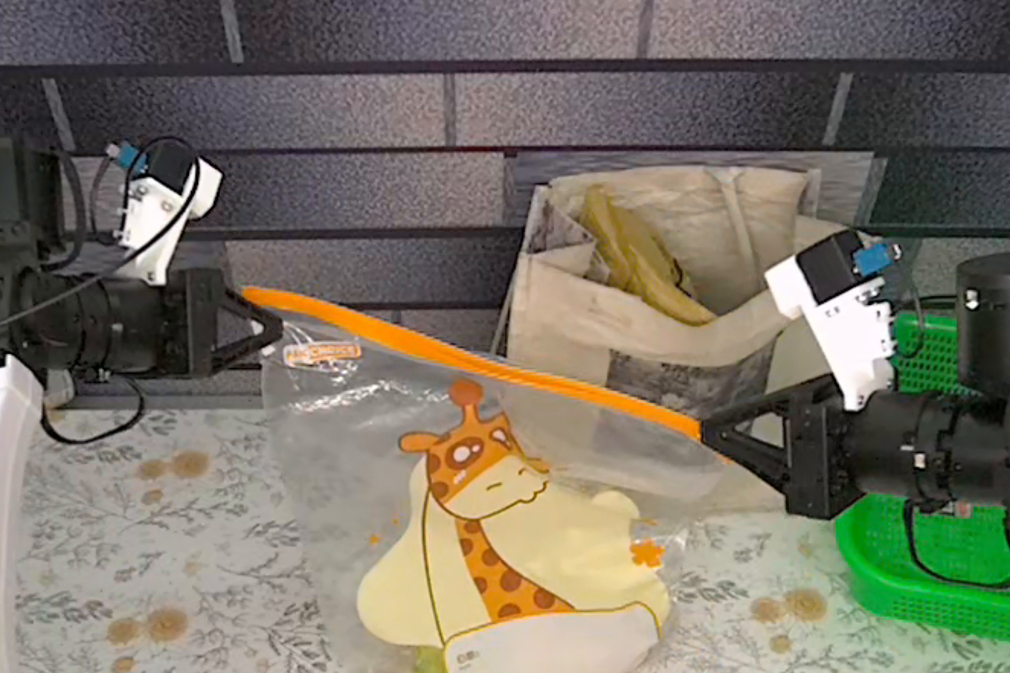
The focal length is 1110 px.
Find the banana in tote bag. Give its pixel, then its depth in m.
(636, 258), 0.965 m
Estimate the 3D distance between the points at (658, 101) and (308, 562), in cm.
54.8
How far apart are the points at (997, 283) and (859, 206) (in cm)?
62.5
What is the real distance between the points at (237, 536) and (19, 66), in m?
0.469
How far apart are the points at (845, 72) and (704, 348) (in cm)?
30.9
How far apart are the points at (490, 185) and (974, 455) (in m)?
0.641
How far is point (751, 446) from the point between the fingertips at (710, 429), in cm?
2.8
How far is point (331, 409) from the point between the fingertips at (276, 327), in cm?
7.3
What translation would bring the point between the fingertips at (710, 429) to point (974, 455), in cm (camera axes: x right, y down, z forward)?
10.5, 2.2, -13.1
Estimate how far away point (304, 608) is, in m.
1.068
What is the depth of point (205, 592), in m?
1.076
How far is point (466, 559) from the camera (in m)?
0.909
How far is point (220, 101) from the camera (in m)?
1.000
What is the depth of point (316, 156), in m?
1.046
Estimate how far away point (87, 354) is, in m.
0.648
